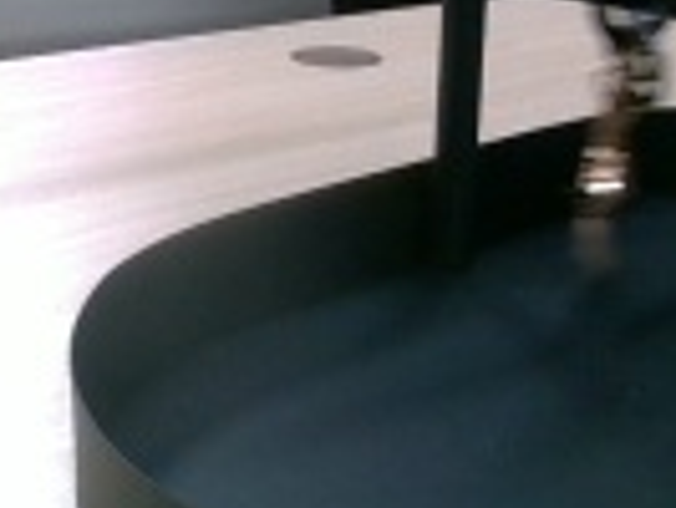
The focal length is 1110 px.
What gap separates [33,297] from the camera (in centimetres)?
30.6

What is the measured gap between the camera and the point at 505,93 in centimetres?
52.2

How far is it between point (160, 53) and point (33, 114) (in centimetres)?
13.0

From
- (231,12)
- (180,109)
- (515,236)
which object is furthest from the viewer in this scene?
(231,12)

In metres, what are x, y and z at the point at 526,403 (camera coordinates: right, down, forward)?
(0.042, 0.033, 0.262)

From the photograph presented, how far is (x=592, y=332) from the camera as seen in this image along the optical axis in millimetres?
295

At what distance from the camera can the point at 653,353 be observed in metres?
0.29

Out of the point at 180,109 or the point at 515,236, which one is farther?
the point at 180,109

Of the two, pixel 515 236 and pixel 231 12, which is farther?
pixel 231 12

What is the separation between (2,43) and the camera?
1443 millimetres

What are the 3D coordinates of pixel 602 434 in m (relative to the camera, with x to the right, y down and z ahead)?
(0.056, 0.038, 0.252)

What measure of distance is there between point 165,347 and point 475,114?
110 mm

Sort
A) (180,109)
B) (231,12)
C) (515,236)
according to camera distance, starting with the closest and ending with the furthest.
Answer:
(515,236) < (180,109) < (231,12)

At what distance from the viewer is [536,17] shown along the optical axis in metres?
0.70

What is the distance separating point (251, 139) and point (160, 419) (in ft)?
0.70

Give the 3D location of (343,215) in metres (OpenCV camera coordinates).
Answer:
(0.001, -0.011, 0.302)

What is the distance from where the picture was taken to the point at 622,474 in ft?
0.78

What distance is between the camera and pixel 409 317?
0.30 metres

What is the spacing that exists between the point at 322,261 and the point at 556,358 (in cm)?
6.5

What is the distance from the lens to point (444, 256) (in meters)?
0.33

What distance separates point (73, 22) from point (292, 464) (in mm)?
1349

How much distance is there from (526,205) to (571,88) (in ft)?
0.67
